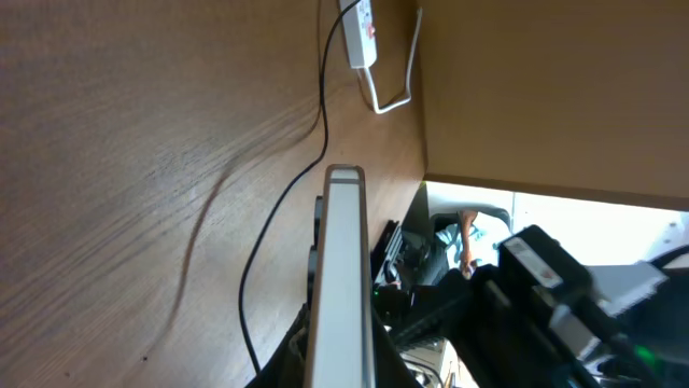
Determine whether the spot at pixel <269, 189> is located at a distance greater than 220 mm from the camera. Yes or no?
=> yes
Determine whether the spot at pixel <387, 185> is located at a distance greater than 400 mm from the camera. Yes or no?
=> yes
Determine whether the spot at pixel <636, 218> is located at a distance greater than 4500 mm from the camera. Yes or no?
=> no
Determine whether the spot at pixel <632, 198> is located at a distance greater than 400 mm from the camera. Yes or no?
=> yes
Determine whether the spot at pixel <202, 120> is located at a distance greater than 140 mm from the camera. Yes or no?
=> yes
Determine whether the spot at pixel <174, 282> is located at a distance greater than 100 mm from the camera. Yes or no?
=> yes
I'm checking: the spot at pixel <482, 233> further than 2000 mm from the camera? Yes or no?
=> yes
